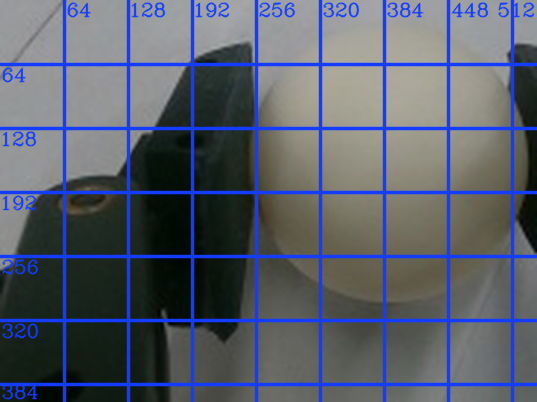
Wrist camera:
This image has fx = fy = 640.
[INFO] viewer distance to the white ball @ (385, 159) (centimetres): 8.5
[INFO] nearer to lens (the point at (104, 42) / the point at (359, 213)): point at (359, 213)
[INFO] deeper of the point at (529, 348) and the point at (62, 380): point at (529, 348)
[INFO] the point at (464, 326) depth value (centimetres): 10.9
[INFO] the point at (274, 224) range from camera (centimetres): 9.4
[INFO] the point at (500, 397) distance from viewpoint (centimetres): 10.7
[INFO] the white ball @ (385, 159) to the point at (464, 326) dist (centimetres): 4.1
